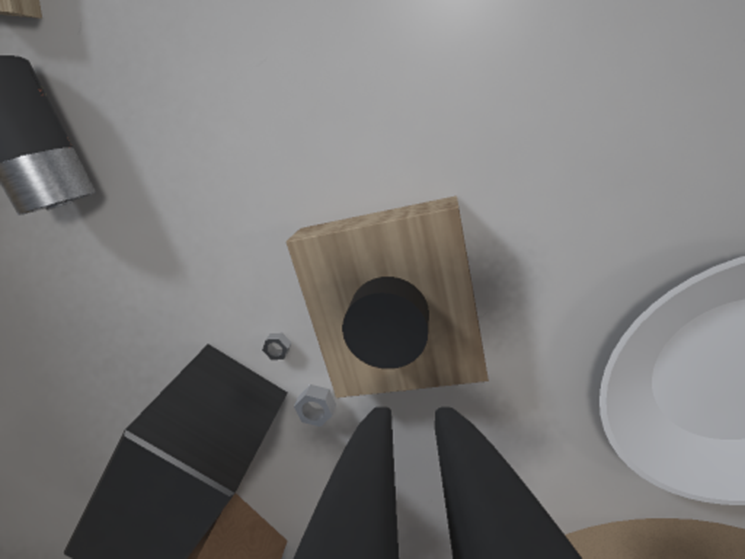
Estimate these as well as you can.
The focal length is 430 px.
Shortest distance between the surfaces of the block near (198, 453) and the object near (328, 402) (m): 0.006 m
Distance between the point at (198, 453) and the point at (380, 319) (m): 0.100 m
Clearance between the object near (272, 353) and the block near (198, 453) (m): 0.018 m
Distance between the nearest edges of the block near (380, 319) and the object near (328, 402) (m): 0.015 m
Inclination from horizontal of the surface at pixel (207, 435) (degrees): 90 deg
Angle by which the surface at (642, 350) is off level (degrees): 29 deg
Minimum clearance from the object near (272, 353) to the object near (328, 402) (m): 0.023 m
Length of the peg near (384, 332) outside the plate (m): 0.018 m
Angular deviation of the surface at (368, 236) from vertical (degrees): 90 deg
